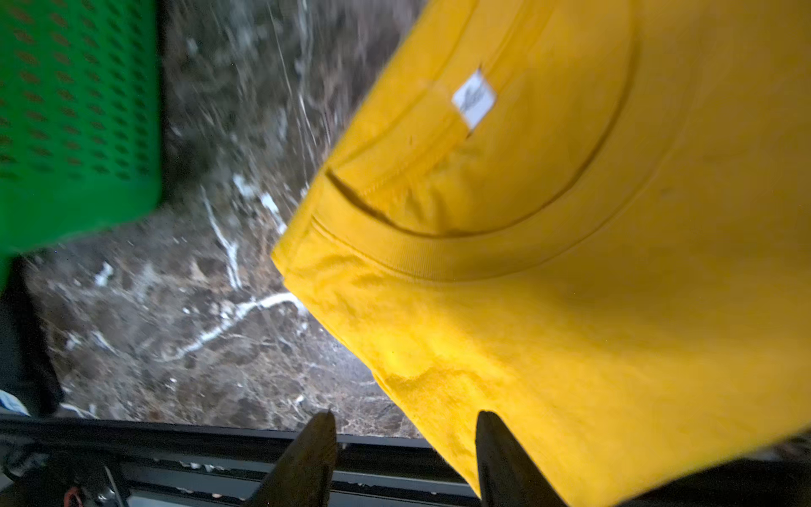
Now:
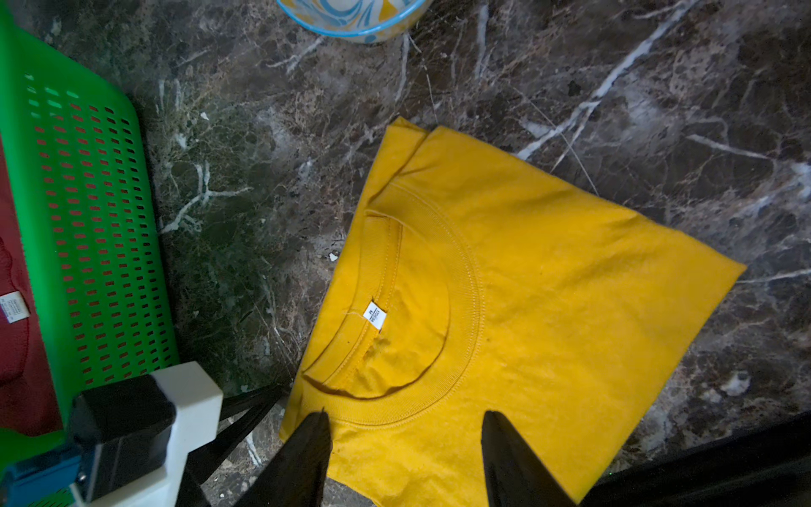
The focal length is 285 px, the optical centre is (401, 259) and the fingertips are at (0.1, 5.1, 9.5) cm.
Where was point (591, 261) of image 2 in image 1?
out of view
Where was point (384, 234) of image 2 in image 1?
out of view
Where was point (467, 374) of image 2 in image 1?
[597, 240]
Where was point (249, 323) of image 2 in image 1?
[266, 81]
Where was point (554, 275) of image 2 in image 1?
out of view
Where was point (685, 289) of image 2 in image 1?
out of view
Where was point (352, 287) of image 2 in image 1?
[451, 39]
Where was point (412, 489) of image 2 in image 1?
[432, 378]
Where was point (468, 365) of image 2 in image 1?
[603, 227]
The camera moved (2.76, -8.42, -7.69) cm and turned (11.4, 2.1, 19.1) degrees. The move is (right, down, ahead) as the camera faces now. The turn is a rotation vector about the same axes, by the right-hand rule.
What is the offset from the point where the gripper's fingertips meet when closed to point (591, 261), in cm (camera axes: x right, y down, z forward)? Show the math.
Match in image 1: out of view, so can't triangulate
Estimated depth ≈ 17.9 cm
Right of the camera = (x - centre x) * depth / focal length = (591 - 401) * 17.9 / 285 = 11.9 cm
Down from the camera = (y - centre y) * depth / focal length = (261 - 259) * 17.9 / 285 = 0.1 cm
From the fingertips = (right, down, depth) - fingertips = (11.9, 0.1, 17.9) - (0.1, 5.1, 9.5) = (11.8, -5.0, 8.4) cm
Is that point where the fingertips would close? no
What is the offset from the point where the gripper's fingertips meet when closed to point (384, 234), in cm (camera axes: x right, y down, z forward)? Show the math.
Match in image 1: out of view, so can't triangulate
Estimated depth ≈ 20.1 cm
Right of the camera ≈ -1.2 cm
Down from the camera ≈ -1.6 cm
From the fingertips = (right, down, depth) - fingertips = (-1.2, -1.6, 20.1) - (0.1, 5.1, 9.5) = (-1.3, -6.7, 10.6) cm
Is that point where the fingertips would close? no
